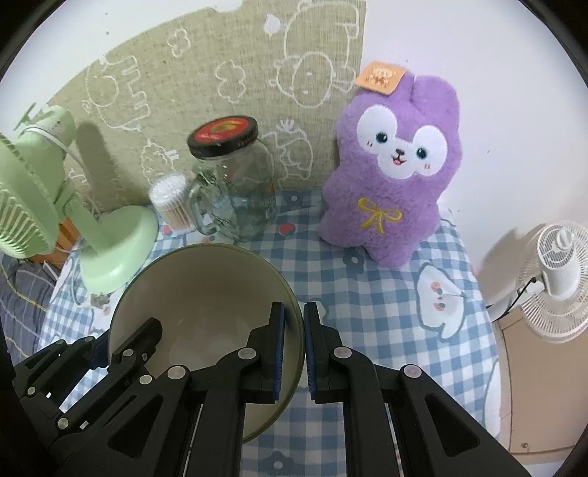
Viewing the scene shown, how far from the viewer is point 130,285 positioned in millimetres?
128

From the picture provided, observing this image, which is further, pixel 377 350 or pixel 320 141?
pixel 320 141

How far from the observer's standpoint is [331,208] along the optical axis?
245 mm

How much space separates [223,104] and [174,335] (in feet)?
0.82

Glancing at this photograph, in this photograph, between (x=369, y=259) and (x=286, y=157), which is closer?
(x=369, y=259)

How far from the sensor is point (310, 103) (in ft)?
0.73

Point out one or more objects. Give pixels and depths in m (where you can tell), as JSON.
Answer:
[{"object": "purple plush", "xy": [393, 173], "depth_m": 0.182}, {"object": "white fan", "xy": [559, 279]}]

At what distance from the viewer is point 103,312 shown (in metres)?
0.23

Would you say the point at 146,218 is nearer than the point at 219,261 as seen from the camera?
No

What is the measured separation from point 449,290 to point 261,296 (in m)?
0.23

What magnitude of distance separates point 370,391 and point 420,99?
0.24 meters

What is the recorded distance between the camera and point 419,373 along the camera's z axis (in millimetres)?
63

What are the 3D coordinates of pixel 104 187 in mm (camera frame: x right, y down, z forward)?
(-358, -122, 307)

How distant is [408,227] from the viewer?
0.20m

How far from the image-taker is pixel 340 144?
0.22 metres

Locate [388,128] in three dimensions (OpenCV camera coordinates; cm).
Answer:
(8.7, -11.2, 17.1)

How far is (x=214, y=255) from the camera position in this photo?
147mm

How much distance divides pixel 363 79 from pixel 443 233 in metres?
0.23
